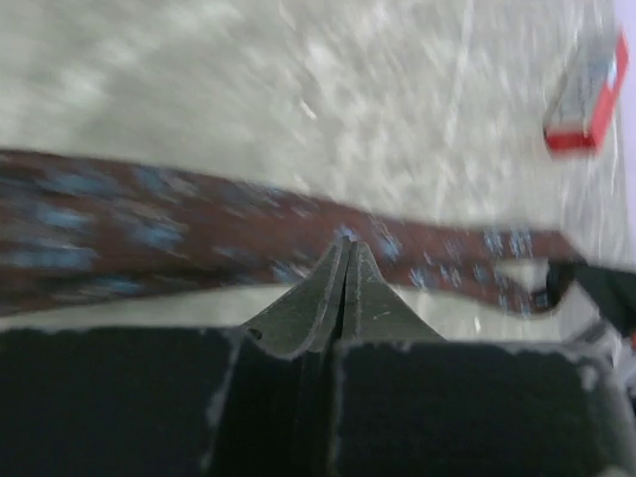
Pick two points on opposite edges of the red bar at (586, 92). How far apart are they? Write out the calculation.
Actual size ~ 6.7 cm
Edges: (558, 83), (616, 102)
Size in the image = sqrt((616 - 558)**2 + (102 - 83)**2) = 61 px
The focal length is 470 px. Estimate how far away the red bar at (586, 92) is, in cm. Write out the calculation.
Depth = focal length * actual size / size in the image = 470 * 6.7 / 61 = 51.6 cm
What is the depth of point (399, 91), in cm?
34.7
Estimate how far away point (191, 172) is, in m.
0.234
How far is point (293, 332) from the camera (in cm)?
7.6
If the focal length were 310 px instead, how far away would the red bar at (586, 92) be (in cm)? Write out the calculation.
Depth = focal length * actual size / size in the image = 310 * 6.7 / 61 = 34.0 cm
